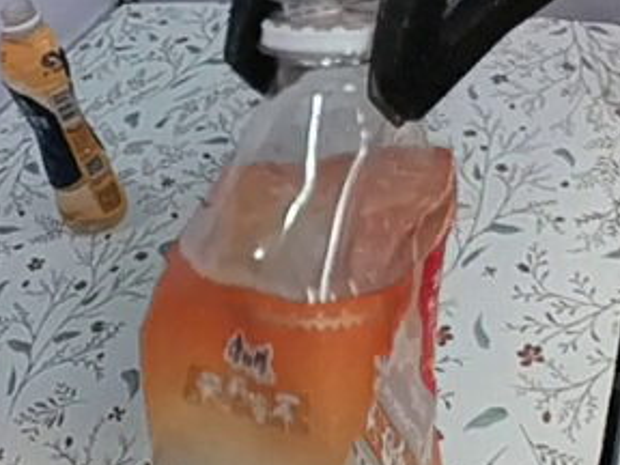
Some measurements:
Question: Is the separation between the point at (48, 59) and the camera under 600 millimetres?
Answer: yep

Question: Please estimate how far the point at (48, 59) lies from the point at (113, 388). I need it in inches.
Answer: approx. 9.7 inches

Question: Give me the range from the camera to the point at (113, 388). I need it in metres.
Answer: approx. 0.498 metres

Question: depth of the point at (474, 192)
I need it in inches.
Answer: approx. 23.3 inches

